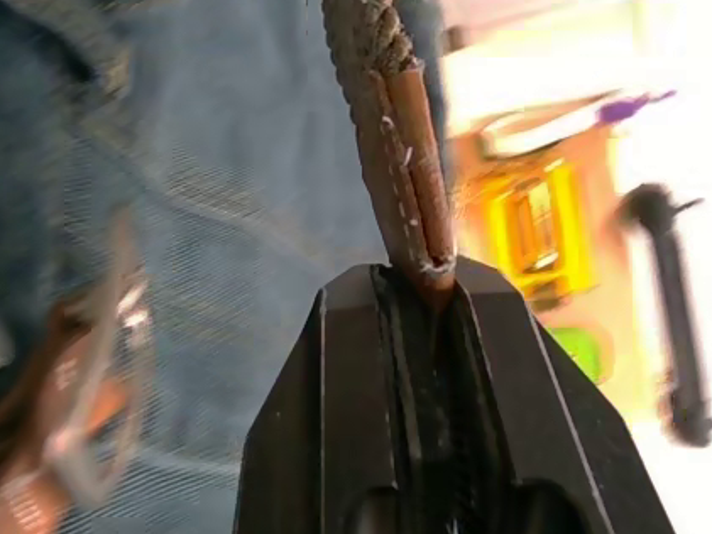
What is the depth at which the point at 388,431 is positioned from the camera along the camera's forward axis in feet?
0.20

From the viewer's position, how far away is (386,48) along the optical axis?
71 mm

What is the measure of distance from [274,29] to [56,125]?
129 mm

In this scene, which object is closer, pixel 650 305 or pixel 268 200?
pixel 268 200

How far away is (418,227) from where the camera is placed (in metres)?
0.07

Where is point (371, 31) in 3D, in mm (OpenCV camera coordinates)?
(2, -26, 72)

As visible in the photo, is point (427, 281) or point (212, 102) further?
point (212, 102)

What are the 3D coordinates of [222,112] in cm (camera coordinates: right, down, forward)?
(-4.1, -4.7, 20.1)

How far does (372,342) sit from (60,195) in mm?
92

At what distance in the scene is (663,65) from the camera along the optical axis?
18.29 inches

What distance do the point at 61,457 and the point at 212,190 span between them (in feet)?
0.33

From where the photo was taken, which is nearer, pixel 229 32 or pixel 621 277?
pixel 229 32

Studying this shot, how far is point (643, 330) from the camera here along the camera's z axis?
0.49m

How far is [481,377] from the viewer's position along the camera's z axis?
65 mm

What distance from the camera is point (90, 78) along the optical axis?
0.483ft

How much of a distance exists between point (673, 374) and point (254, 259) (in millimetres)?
398

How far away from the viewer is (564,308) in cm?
51.2

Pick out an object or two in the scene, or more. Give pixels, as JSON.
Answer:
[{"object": "buckle", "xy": [100, 375]}]
